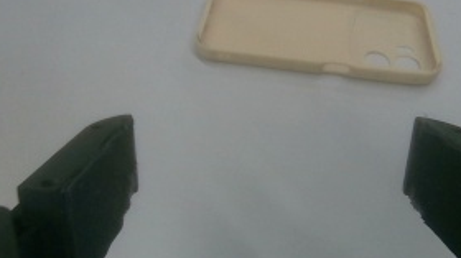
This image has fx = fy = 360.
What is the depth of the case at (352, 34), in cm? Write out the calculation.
Physical span ≈ 16.6 cm
Opposite edges: (203, 17), (436, 45)
Apparent span = √((436 − 203)² + (45 − 17)²) = 235 px
Distance = focal length × physical span / apparent span = 360 × 16.6 / 235 = 25.4 cm
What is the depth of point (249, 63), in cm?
24.4
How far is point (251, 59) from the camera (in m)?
0.243
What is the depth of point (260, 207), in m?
0.186
